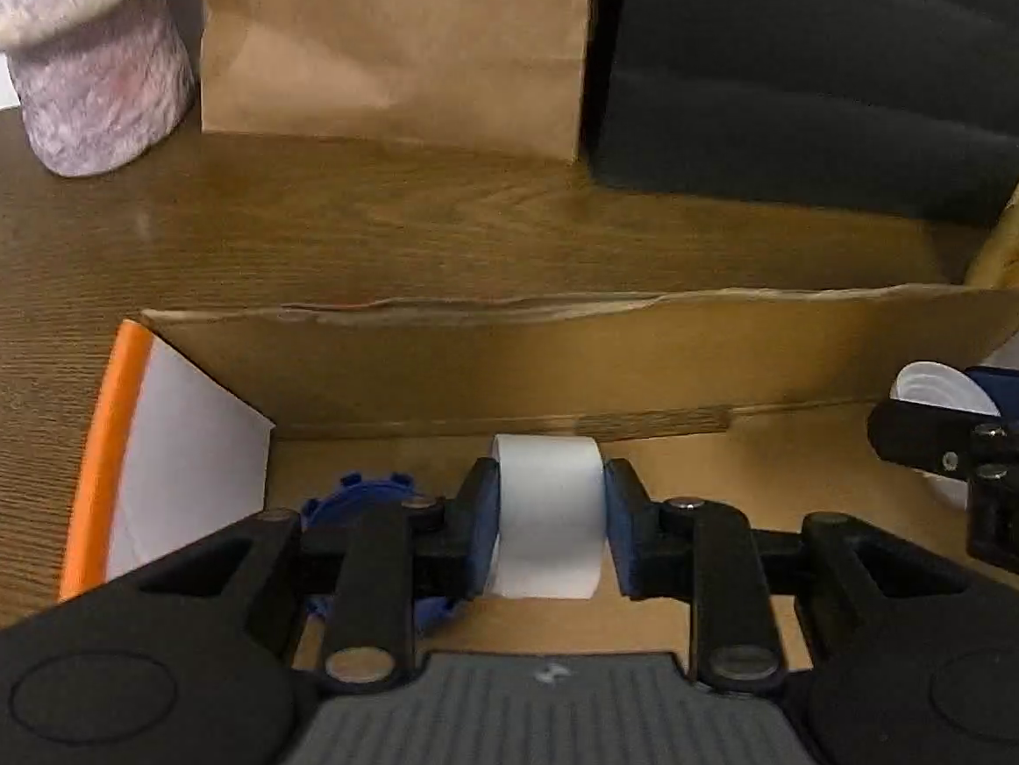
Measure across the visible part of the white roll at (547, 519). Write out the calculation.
Real size ≈ 3.6 cm
Edge pixels: (546, 597), (550, 437)
Apparent size = sqrt((550 - 546)^2 + (597 - 437)^2) = 160 px
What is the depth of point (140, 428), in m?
0.146
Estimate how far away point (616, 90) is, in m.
0.278
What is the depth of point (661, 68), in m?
0.269
